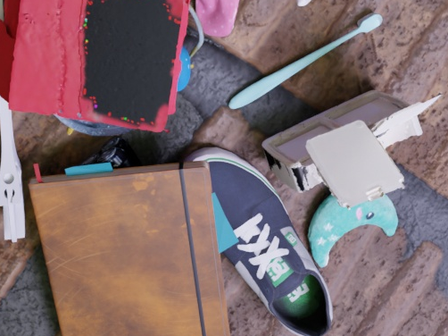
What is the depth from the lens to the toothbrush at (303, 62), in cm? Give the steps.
Edges: (228, 107), (381, 15)
True size across the view ~ 18.2 cm
Size in pixels = sqrt((381 - 228)**2 + (107 - 15)**2) = 179 px
Focal length ~ 820 px
Distance = focal length * true size / size in pixels = 820 * 18.2 / 179 = 83.4 cm
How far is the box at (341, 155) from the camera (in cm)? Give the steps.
Edges: (273, 170), (442, 96)
True size across the view ~ 17.3 cm
Size in pixels = sqrt((442 - 273)**2 + (170 - 96)**2) = 184 px
Distance = focal length * true size / size in pixels = 820 * 17.3 / 184 = 77.1 cm
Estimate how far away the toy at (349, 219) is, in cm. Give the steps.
Edges: (308, 240), (392, 201)
True size across the view ~ 10.0 cm
Size in pixels = sqrt((392 - 308)**2 + (240 - 201)**2) = 93 px
Distance = focal length * true size / size in pixels = 820 * 10.0 / 93 = 88.2 cm
